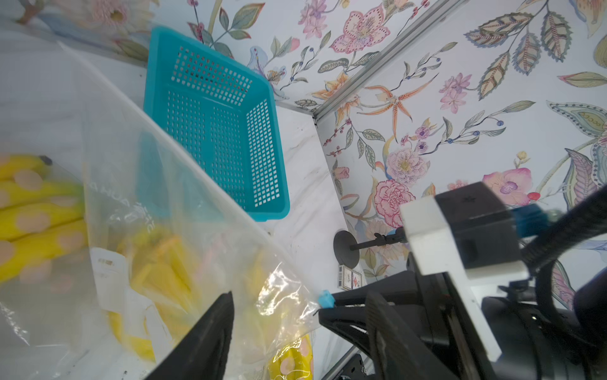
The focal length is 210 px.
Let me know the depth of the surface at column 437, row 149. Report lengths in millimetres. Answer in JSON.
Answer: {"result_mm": 616}
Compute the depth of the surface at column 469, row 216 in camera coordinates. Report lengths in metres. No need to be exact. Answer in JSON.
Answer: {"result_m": 0.10}
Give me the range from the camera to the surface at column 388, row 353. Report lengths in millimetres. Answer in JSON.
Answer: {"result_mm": 77}
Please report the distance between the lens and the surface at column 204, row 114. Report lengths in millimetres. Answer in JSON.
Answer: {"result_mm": 510}
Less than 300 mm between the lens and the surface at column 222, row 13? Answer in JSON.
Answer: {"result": false}
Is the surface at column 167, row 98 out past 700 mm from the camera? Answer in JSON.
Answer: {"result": false}
